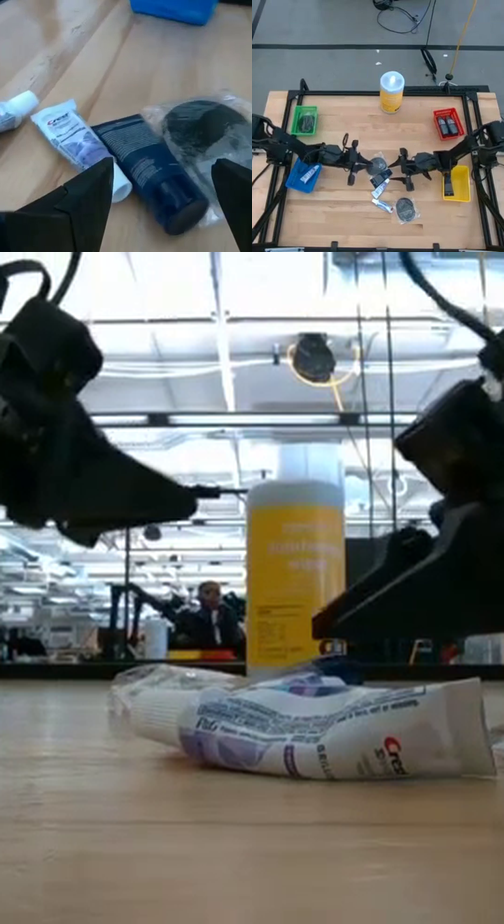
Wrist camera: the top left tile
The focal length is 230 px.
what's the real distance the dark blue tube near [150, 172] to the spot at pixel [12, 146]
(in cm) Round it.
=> around 10 centimeters
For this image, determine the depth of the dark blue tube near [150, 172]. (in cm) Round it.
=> around 13 centimeters
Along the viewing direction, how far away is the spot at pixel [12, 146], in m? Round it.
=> around 0.17 meters
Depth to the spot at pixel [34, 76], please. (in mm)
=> around 238 millimeters
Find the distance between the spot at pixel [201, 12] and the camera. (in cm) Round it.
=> around 33 centimeters
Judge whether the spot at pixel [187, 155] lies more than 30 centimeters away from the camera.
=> no
